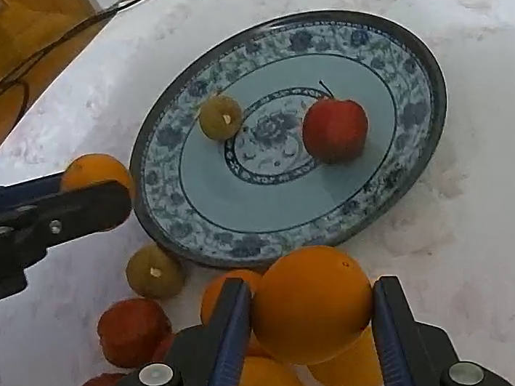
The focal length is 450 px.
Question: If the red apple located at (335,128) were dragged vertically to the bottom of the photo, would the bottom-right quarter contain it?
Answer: yes

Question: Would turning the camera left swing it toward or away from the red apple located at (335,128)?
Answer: away from

